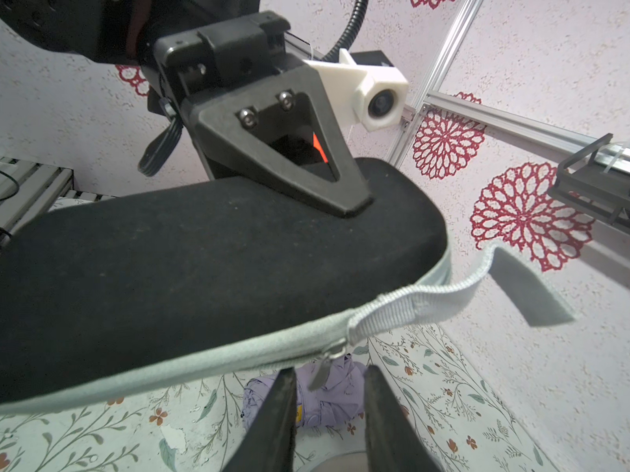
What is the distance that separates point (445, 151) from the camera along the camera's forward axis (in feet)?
2.183

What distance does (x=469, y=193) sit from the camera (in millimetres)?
599

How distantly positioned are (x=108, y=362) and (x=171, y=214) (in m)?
0.053

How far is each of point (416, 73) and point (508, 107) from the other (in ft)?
0.832

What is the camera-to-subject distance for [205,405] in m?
0.299

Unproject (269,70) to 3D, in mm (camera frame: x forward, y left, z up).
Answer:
(140, 24, 82)

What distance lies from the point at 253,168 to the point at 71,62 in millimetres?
577

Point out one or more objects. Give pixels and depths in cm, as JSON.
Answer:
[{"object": "lilac umbrella", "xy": [340, 408], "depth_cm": 31.1}]

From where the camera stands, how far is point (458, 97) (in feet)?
2.038

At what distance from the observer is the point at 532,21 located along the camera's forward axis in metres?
0.513

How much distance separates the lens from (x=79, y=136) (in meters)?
0.530

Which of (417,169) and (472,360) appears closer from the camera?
(472,360)

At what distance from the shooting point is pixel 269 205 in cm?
11.4

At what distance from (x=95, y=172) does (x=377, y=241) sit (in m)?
0.678

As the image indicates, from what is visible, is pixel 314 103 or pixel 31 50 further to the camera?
pixel 31 50

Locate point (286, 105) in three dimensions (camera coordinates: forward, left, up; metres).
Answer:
(0.131, 0.014, 0.061)

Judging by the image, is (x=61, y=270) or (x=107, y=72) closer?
(x=61, y=270)

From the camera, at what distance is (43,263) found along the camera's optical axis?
96 millimetres
